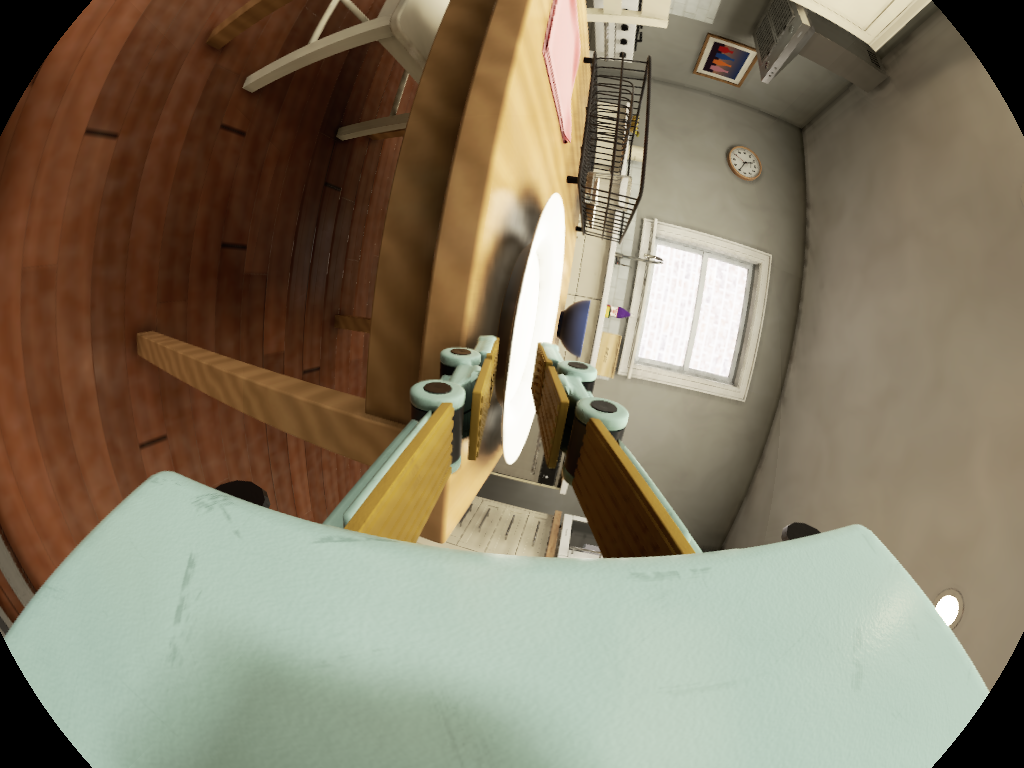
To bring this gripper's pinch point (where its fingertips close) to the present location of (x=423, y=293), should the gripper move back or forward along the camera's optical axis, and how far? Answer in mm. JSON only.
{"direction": "forward", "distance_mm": 44}

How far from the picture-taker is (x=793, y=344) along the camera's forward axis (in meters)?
2.056

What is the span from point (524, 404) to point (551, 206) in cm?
21.4

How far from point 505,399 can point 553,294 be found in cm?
23.4

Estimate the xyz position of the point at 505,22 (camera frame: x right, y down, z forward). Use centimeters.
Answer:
(-0.5, -26.2, 14.9)

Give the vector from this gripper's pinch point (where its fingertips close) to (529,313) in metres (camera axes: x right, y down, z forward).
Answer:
(0.017, -0.071, 0.163)

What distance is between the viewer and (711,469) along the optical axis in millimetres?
2409

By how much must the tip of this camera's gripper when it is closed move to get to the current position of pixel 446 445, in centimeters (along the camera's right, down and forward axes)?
(-2.5, 2.6, -8.5)

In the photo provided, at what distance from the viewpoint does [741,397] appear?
7.341 feet

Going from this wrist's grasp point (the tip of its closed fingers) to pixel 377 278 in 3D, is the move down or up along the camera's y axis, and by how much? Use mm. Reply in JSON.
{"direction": "up", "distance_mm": 79}

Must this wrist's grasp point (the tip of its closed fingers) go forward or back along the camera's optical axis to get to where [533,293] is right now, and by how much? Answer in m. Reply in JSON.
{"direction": "forward", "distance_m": 0.163}

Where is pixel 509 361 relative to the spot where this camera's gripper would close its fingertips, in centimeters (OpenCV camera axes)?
(-0.4, -0.9, 1.3)

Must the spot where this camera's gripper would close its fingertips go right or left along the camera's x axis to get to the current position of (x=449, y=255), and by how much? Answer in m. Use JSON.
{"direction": "left", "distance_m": 0.040}

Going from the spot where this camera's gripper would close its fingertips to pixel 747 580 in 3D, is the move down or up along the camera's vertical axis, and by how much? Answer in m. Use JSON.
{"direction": "down", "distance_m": 0.027}

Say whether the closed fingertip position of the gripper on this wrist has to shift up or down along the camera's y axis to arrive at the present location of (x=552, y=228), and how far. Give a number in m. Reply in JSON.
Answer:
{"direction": "up", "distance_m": 0.147}

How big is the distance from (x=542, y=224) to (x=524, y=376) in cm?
19.9

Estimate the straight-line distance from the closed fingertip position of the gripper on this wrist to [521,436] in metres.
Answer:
0.183

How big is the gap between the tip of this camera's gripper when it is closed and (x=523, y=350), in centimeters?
17.6

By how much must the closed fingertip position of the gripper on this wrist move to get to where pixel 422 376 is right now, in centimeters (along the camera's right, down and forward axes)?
(-5.9, 0.0, 1.3)

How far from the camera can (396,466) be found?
3.14 inches
